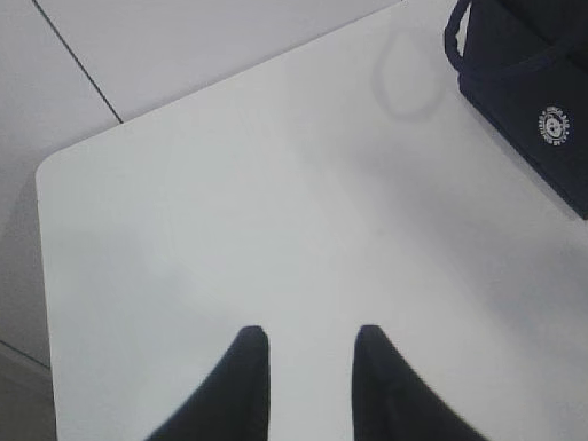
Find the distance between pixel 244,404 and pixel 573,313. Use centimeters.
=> Somewhere around 46.4 cm.
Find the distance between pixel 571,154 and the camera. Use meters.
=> Close to 0.498 m.
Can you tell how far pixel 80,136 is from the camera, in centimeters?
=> 74.2 cm or so.
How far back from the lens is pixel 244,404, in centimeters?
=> Looks like 8.6 cm.
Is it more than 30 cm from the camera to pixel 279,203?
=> Yes.
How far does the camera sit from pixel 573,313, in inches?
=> Roughly 18.8 in from the viewpoint.
